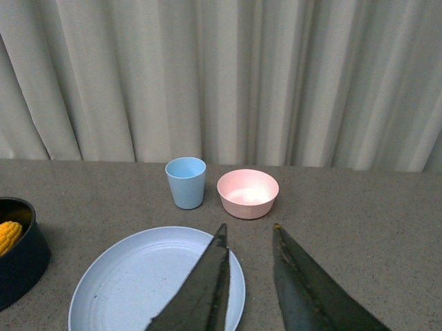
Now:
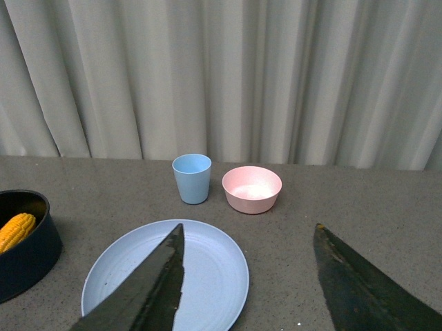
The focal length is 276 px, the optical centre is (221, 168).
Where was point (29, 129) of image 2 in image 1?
[17, 131]
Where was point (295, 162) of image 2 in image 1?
[292, 164]
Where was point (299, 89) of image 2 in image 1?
[296, 90]
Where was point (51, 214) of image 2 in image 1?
[38, 221]
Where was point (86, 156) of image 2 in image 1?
[77, 158]
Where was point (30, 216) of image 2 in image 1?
[16, 224]
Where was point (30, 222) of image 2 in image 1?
[16, 231]
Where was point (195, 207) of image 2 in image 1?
[189, 212]
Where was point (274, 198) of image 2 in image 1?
[271, 202]
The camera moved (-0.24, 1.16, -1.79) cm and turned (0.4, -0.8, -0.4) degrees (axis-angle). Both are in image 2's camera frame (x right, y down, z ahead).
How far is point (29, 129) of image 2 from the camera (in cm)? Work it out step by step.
In image 1: (17, 131)
Lens distortion: small
Without the rotation = (17, 131) rotated by (-0.4, 0.8, 0.4) degrees = (23, 132)
Shift in x = 23 - 29 = -6 px, too small to triangulate
Depth by eye ≈ 71.0 cm
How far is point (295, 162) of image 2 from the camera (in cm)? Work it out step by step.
In image 1: (292, 164)
Lens distortion: small
Without the rotation = (292, 164) rotated by (-0.4, 0.8, 0.4) degrees = (296, 166)
Shift in y = 166 - 162 = 4 px, too small to triangulate
Depth by eye ≈ 75.0 cm
